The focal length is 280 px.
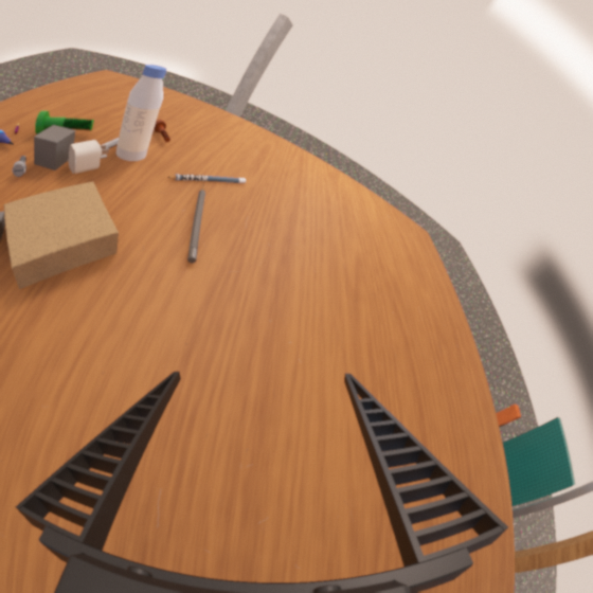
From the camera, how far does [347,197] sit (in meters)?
0.616

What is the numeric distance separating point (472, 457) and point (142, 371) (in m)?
0.437

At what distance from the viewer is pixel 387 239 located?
0.581 meters

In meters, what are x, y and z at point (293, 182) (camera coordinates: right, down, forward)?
(-0.005, -0.221, 0.513)

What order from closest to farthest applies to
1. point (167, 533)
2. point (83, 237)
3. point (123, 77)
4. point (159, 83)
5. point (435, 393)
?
point (167, 533) < point (83, 237) < point (159, 83) < point (435, 393) < point (123, 77)

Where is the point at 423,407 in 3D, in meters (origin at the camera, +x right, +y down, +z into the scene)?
(0.165, 0.144, 0.319)

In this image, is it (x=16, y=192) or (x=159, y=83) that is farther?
(x=159, y=83)

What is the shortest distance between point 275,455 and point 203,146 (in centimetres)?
48.2

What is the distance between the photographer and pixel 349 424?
251 mm

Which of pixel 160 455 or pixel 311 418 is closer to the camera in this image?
pixel 160 455

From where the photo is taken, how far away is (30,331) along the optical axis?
143mm

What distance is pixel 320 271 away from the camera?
37.6 cm

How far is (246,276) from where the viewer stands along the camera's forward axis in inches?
11.76

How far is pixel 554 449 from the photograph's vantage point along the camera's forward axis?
1.094 m

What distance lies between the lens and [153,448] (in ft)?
0.507

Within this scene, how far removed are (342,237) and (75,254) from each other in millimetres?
398

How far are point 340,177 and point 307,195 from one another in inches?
9.40
